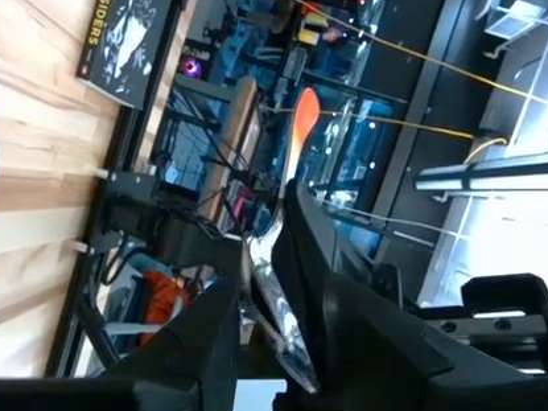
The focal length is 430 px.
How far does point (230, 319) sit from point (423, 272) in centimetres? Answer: 497.2
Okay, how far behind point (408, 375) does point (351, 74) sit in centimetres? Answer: 438.8
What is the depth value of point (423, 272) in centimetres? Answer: 473.1
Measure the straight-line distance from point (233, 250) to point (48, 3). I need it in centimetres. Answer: 34.8
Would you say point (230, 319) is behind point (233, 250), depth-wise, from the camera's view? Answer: no
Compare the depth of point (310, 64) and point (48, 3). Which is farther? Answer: point (310, 64)
